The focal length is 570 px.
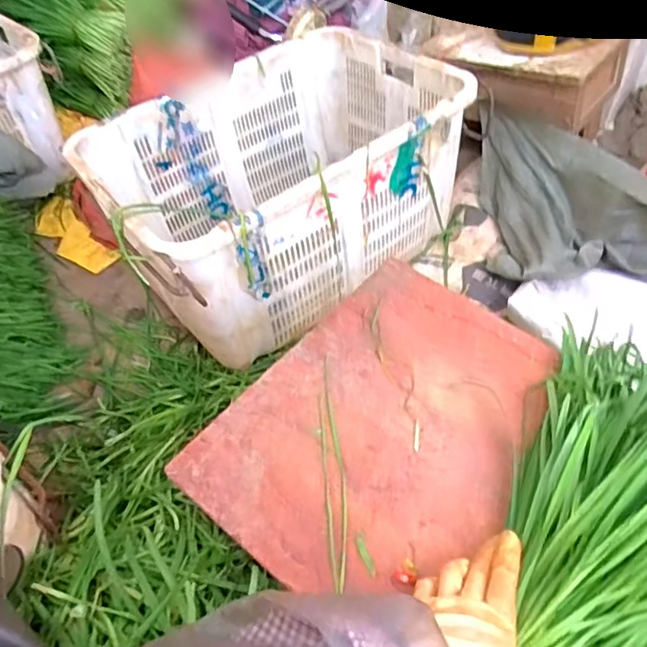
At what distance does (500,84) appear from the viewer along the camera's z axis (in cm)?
124.0

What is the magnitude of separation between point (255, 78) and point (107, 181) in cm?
39.6

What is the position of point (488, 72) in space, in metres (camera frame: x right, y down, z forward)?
(0.364, -0.555, 1.248)

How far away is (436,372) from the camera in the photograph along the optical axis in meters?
0.62

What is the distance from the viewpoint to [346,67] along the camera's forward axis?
1327mm

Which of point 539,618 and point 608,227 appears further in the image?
point 608,227

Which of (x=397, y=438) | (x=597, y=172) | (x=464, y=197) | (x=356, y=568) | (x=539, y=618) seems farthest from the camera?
(x=464, y=197)

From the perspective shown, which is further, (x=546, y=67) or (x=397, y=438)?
(x=546, y=67)

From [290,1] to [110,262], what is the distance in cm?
83.2

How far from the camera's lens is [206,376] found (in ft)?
3.53

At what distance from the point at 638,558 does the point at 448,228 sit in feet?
3.06

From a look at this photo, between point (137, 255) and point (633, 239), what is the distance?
3.230ft

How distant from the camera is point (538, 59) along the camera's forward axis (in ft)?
4.00

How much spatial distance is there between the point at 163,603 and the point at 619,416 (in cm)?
46.3

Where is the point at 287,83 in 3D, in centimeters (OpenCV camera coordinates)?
(-8.3, -54.8, 129.1)

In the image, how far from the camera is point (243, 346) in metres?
1.04

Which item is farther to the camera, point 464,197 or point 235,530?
point 464,197

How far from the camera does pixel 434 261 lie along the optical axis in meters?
1.23

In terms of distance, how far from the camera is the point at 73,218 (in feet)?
4.59

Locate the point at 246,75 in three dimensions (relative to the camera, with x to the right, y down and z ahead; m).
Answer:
(-0.165, -0.533, 1.218)

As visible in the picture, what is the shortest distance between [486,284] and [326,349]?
621 mm

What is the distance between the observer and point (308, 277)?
40.52 inches

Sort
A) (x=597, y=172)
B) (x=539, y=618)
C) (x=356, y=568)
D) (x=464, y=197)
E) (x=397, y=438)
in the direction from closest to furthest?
(x=539, y=618), (x=356, y=568), (x=397, y=438), (x=597, y=172), (x=464, y=197)
